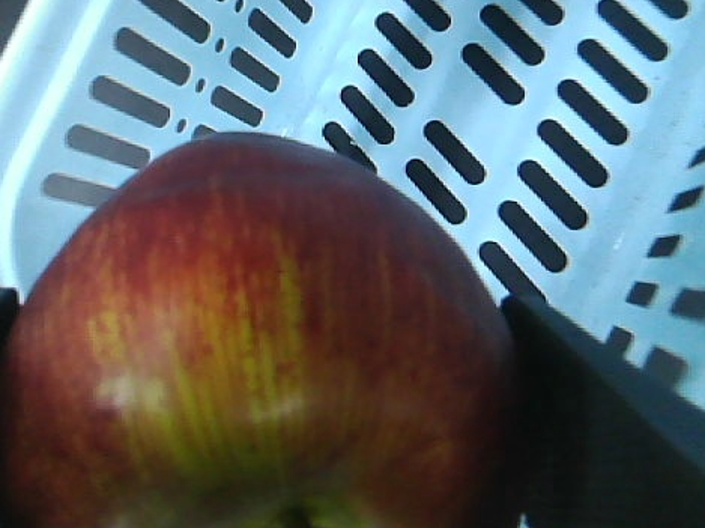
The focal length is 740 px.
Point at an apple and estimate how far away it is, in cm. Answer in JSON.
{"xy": [259, 352], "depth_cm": 8.1}
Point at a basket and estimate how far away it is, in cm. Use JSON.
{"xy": [499, 21], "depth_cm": 29.6}
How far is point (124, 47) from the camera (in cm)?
23.6
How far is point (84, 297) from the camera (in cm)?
8.8
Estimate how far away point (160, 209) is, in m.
0.092
